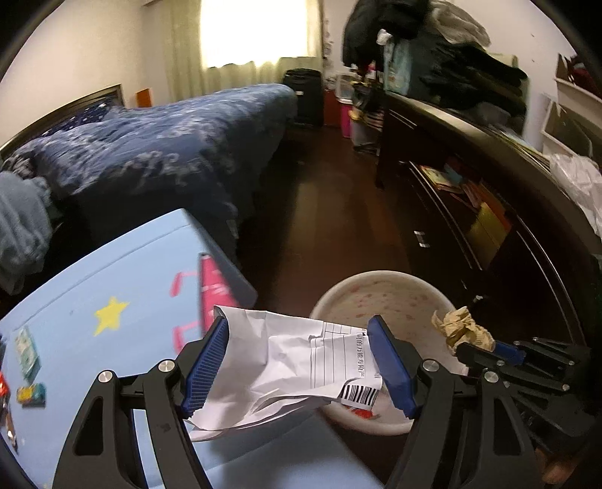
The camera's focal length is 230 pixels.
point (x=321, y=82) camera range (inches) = 79.4
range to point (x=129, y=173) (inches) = 16.2
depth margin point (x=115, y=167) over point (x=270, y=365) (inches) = 11.7
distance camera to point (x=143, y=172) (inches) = 16.3
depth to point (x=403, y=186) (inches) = 34.8
